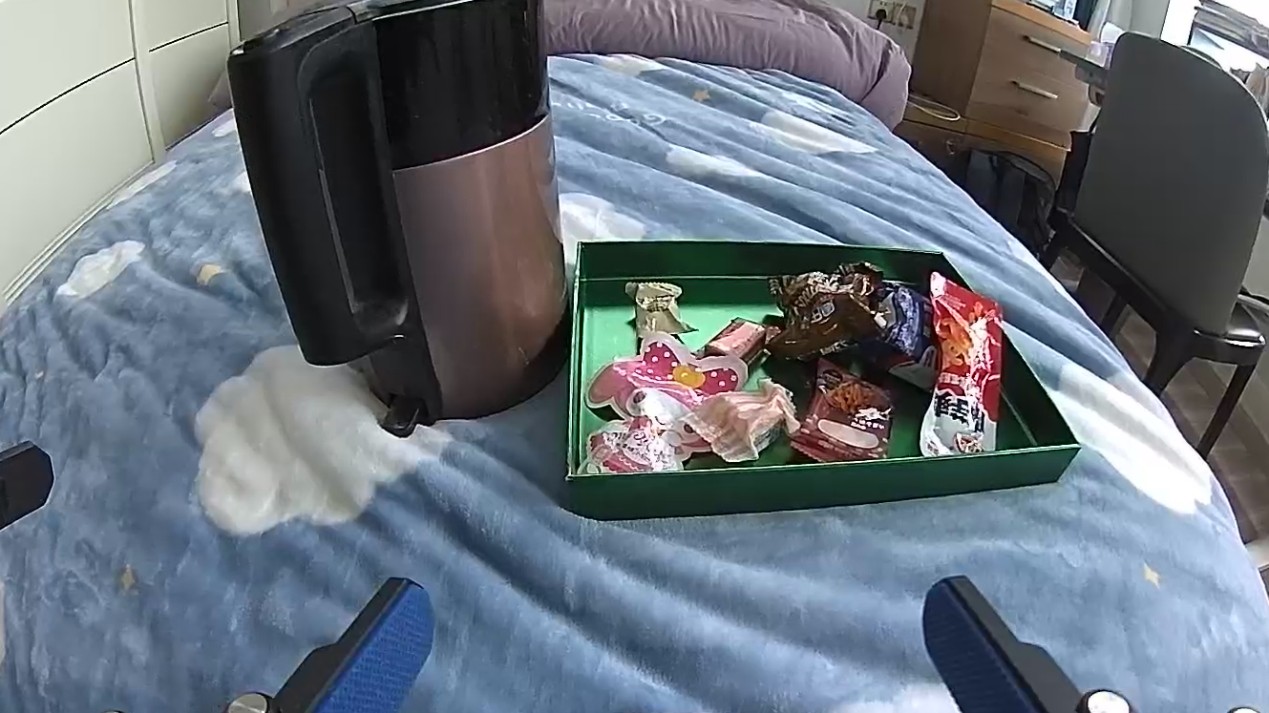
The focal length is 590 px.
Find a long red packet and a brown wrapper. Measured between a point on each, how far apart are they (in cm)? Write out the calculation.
Long red packet: at (968, 321), depth ≈ 35.9 cm
Brown wrapper: at (846, 424), depth ≈ 32.7 cm
Offset across the image ≈ 12.0 cm
Depth offset = 35.9 - 32.7 = 3.2 cm
Distance = √(offset across the image² + depth offset²) = √(12.0² + 3.2²) = 12.4 cm
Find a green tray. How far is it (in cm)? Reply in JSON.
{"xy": [724, 278], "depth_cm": 44.1}
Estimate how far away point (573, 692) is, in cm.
21.2
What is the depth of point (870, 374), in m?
0.372
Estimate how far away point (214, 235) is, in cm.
45.6
